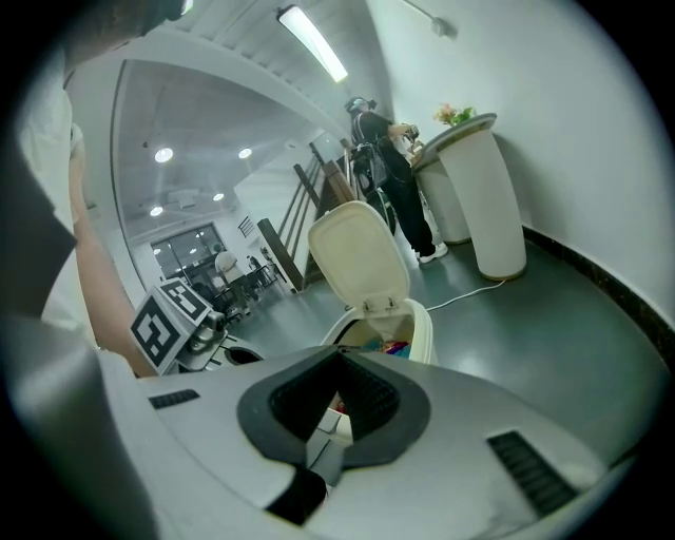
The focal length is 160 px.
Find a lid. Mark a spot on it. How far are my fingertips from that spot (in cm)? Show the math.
Where the fingertips would meet: at (326, 341), depth ≈ 10.7 cm
Lid: at (352, 246), depth ≈ 33.6 cm
Ahead = object depth - fingertip depth = 33.6 - 10.7 = 22.9 cm
Right of the fingertips ≈ 4.3 cm
Down from the fingertips ≈ -9.8 cm
Straight-line distance = sqrt(ahead^2 + right^2 + down^2) = sqrt(22.9^2 + 4.3^2 + (-9.8)^2) = 25.3 cm
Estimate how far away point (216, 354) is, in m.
0.146
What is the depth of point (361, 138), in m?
1.112
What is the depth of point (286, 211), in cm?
339.6
